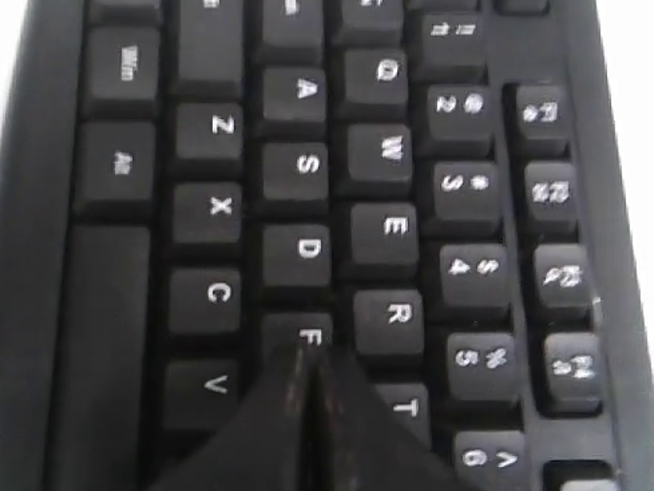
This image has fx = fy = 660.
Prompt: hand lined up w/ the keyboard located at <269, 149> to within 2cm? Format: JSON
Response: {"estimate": false}

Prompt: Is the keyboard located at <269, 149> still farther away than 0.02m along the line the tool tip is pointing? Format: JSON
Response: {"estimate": true}

